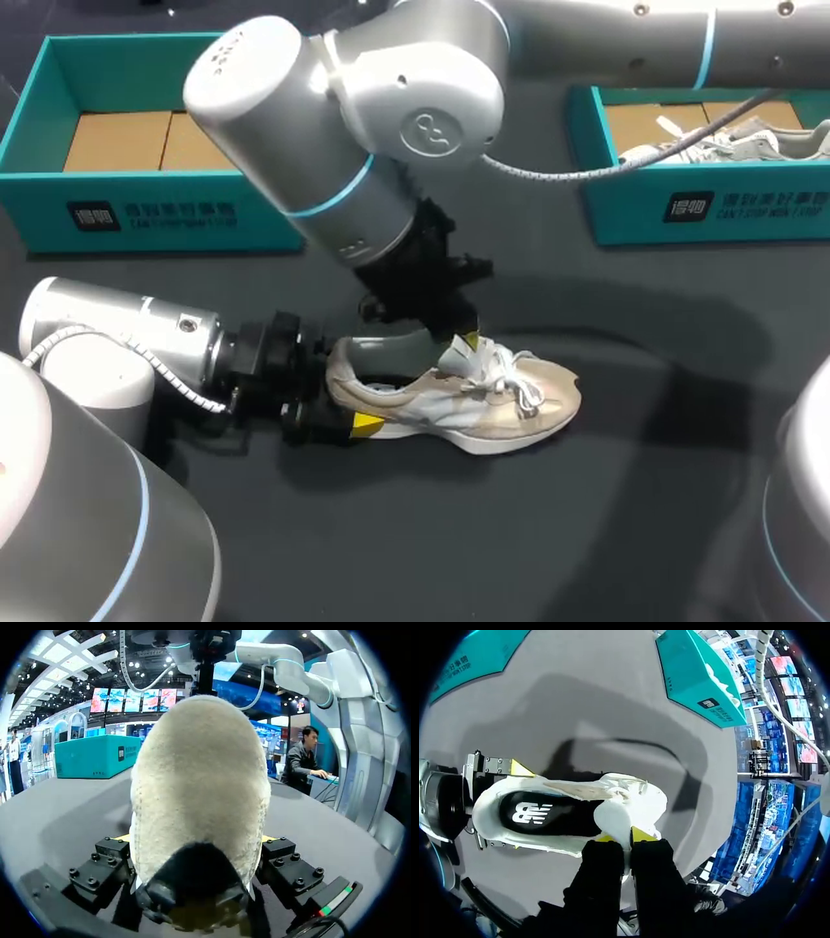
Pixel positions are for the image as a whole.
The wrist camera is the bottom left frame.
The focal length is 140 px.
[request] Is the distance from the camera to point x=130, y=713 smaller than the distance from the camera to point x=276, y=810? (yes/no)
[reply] no
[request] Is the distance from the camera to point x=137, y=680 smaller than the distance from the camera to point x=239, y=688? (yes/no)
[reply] no
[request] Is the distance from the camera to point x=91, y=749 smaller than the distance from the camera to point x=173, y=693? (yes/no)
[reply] yes
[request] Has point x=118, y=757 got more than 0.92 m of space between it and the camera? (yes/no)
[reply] no
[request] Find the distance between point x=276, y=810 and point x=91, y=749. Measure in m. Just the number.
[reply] 0.52
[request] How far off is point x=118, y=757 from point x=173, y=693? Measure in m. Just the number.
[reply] 5.14
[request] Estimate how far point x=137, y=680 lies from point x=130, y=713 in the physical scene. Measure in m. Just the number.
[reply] 1.42
